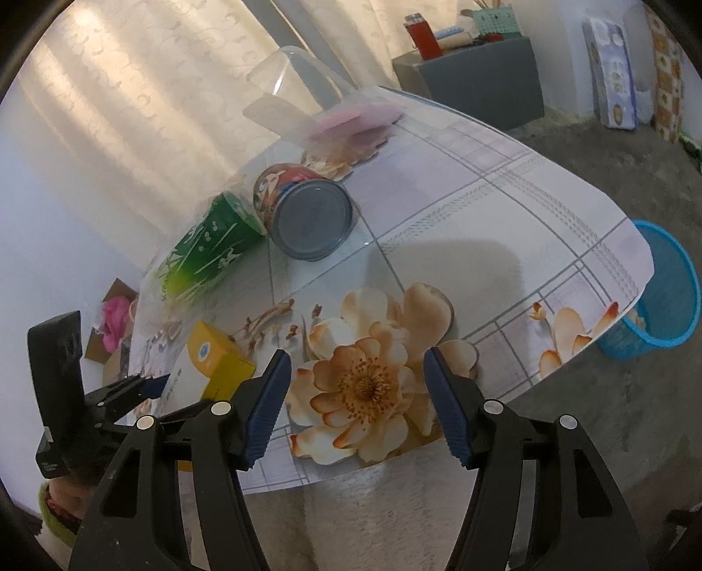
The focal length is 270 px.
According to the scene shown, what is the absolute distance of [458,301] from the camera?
0.134 metres

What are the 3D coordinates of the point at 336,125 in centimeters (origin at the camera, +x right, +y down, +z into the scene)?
(-2.1, -16.2, 23.8)

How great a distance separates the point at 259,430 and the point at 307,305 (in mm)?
119

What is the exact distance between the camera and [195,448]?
53mm

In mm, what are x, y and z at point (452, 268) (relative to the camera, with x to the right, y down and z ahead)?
(54, -10, 146)

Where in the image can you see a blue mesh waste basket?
[663,294]

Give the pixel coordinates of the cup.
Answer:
(206, 246)

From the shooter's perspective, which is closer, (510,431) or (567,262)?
(510,431)

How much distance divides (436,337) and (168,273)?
24.9cm

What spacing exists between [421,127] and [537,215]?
179mm

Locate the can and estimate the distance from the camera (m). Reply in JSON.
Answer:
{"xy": [307, 215], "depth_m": 0.177}

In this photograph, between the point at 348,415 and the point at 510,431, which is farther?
the point at 348,415

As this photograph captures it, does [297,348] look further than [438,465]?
Yes

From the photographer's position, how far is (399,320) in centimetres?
14.5

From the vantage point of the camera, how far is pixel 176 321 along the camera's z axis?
11.60 inches

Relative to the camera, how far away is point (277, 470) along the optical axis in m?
0.130

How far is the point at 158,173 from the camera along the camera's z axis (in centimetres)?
88.4

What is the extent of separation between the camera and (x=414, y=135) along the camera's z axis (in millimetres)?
249

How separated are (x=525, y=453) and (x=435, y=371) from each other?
4.9cm

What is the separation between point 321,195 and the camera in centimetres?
17.3

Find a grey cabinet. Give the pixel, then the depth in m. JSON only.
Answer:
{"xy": [474, 79], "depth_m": 0.668}
